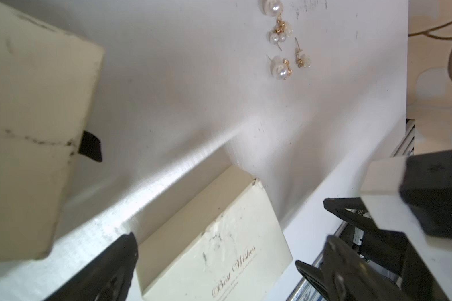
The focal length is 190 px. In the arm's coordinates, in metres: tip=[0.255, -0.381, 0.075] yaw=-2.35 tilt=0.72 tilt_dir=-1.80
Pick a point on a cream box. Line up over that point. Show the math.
Cream box: at (215, 257)
Where the gripper would land: (200, 217)
Offset right in the picture ≈ 0.007 m
Offset up in the picture ≈ -0.024 m
Picture right, in the arm's axes = (cos(yaw), sin(yaw)) = (cos(-2.35), sin(-2.35)) = (-0.703, -0.711)
Picture up, in the arm's axes = (-sin(yaw), cos(yaw)) = (0.711, -0.703)
Move = offset right × picture right + offset up × picture up = 0.007 × (-0.703, -0.711) + (-0.024) × (0.711, -0.703) = (-0.022, 0.012) m
New position = tip + move = (0.255, -0.381) + (-0.022, 0.012) = (0.233, -0.369) m
Length of the move = √((-0.022)² + 0.012²) = 0.025 m
Lined up before moving (within 0.02 m)? 0.025 ≥ 0.02, so no
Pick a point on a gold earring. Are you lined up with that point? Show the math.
Gold earring: at (301, 57)
Where the gripper would land: (200, 217)
Offset right in the picture ≈ 0.117 m
Offset up in the picture ≈ 0.109 m
Picture right, in the arm's axes = (cos(yaw), sin(yaw)) = (cos(-2.35), sin(-2.35)) = (-0.703, -0.711)
Picture up, in the arm's axes = (-sin(yaw), cos(yaw)) = (0.711, -0.703)
Move = offset right × picture right + offset up × picture up = 0.117 × (-0.703, -0.711) + 0.109 × (0.711, -0.703) = (-0.005, -0.160) m
New position = tip + move = (0.255, -0.381) + (-0.005, -0.160) = (0.250, -0.541) m
Length of the move = √((-0.005)² + (-0.160)²) = 0.160 m
Lined up (within 0.02 m)? 0.160 ≥ 0.02, so no
